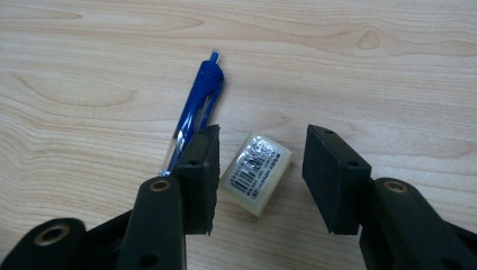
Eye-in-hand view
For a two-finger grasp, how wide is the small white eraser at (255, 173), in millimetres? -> Approximately 22 mm.
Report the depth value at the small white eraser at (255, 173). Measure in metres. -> 0.106 m or so.
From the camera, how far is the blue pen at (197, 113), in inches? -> About 5.0 in from the camera.
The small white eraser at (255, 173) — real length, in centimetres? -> 3.1 cm, roughly.
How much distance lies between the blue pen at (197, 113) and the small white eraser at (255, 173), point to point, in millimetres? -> About 45 mm.
